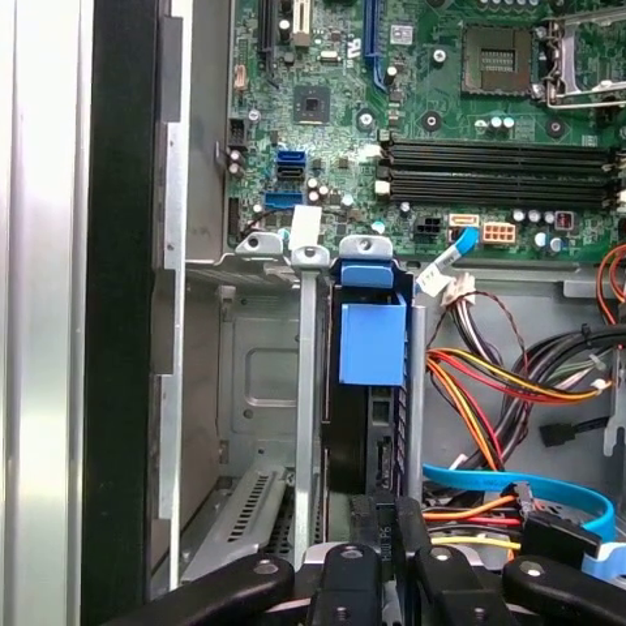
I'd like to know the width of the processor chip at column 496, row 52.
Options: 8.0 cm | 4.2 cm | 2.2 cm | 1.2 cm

4.2 cm

